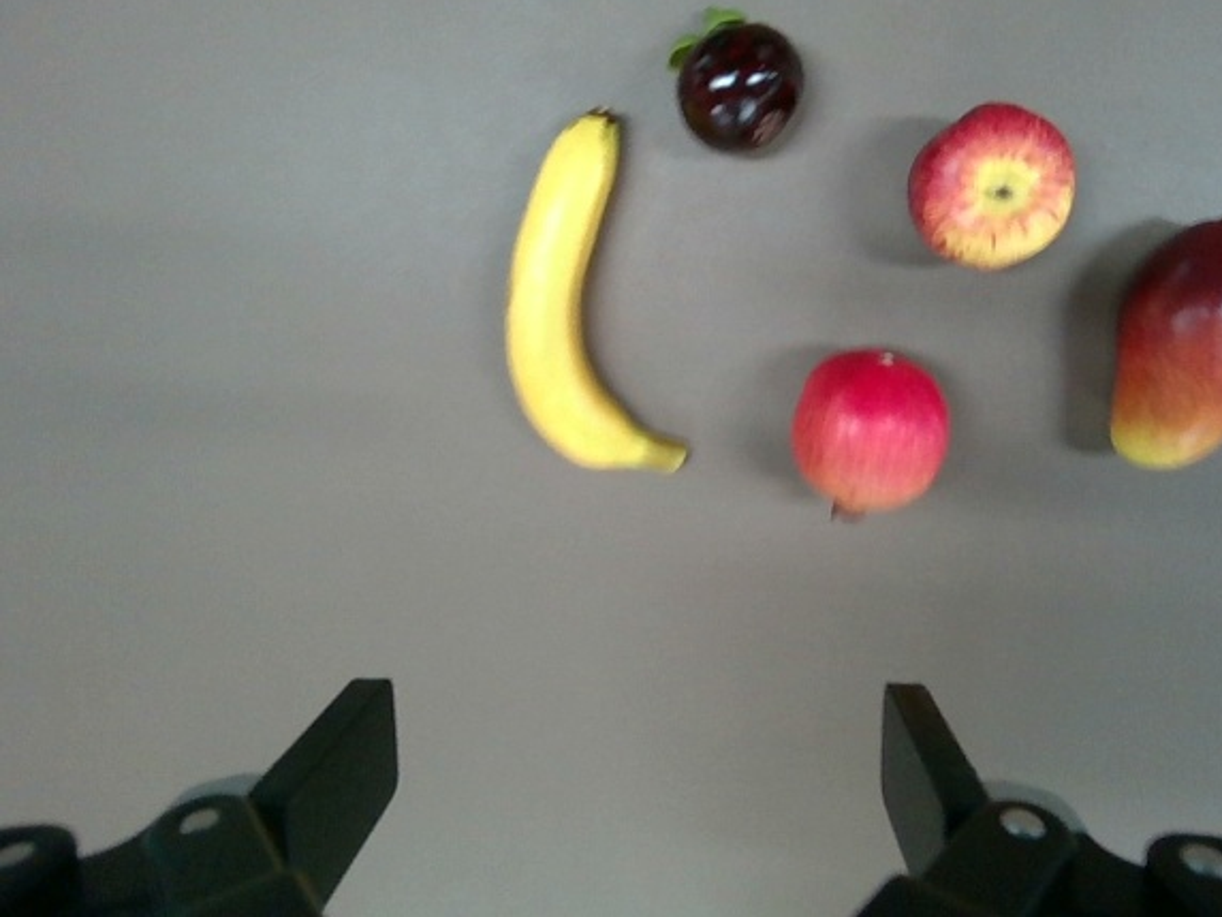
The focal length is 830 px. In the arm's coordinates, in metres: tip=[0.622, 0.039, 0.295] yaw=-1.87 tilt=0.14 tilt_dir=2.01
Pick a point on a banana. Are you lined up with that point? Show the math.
Banana: pixel (567, 402)
Spot straight below the gripper: (728, 425)
Offset right in the picture ≈ -0.082 m
Offset up in the picture ≈ 0.019 m
Picture right, in the arm's axes = (cos(yaw), sin(yaw)) = (cos(-1.87), sin(-1.87)) = (-0.295, -0.956)
Picture up, in the arm's axes = (-sin(yaw), cos(yaw)) = (0.956, -0.295)
Move = offset right × picture right + offset up × picture up = -0.082 × (-0.295, -0.956) + 0.019 × (0.956, -0.295) = (0.042, 0.073) m
New position = tip + move = (0.622, 0.039) + (0.042, 0.073) = (0.664, 0.112) m
Distance to move = √(0.042² + 0.073²) = 0.084 m
Lined up (within 0.02 m)? 0.084 ≥ 0.02, so no
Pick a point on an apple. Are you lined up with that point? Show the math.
Apple: pixel (990, 184)
Spot straight below the gripper: (728, 425)
Offset right in the picture ≈ 0.120 m
Offset up in the picture ≈ 0.122 m
Picture right, in the arm's axes = (cos(yaw), sin(yaw)) = (cos(-1.87), sin(-1.87)) = (-0.295, -0.956)
Picture up, in the arm's axes = (-sin(yaw), cos(yaw)) = (0.956, -0.295)
Move = offset right × picture right + offset up × picture up = 0.120 × (-0.295, -0.956) + 0.122 × (0.956, -0.295) = (0.081, -0.151) m
New position = tip + move = (0.622, 0.039) + (0.081, -0.151) = (0.703, -0.112) m
Distance to move = √(0.081² + (-0.151)²) = 0.171 m
Lined up (within 0.02 m)? 0.171 ≥ 0.02, so no
